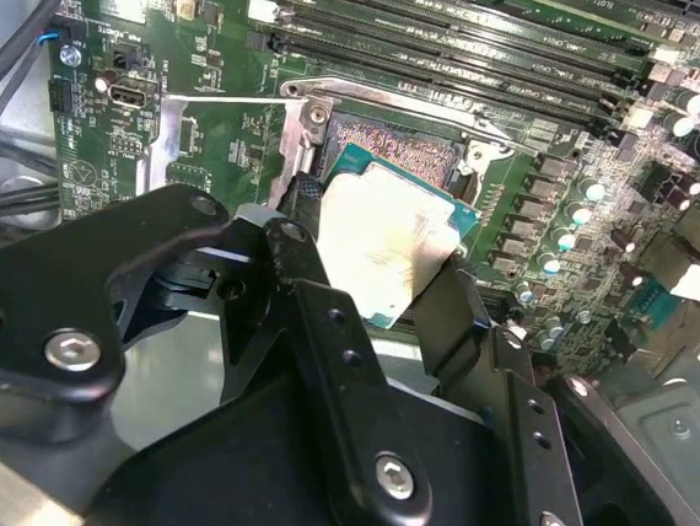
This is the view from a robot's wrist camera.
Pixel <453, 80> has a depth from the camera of 19.5 cm.
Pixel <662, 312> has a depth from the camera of 24.9 cm.
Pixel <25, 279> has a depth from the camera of 6.6 cm.
